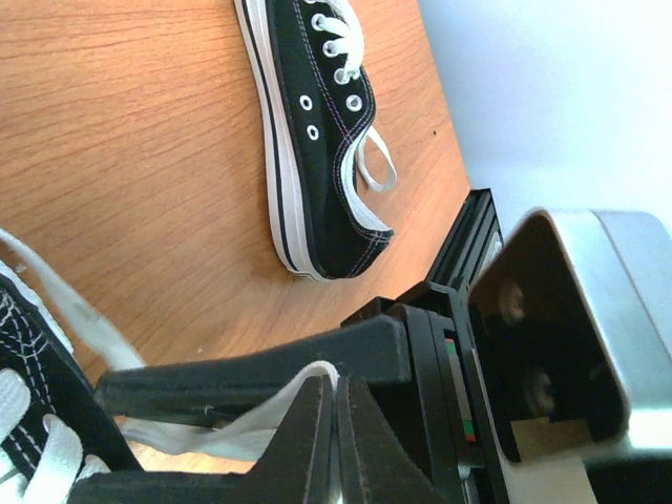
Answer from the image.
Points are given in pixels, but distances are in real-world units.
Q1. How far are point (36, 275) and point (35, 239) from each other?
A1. 1.3 centimetres

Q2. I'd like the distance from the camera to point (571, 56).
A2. 50.1 centimetres

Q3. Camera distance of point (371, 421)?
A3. 7.2 centimetres

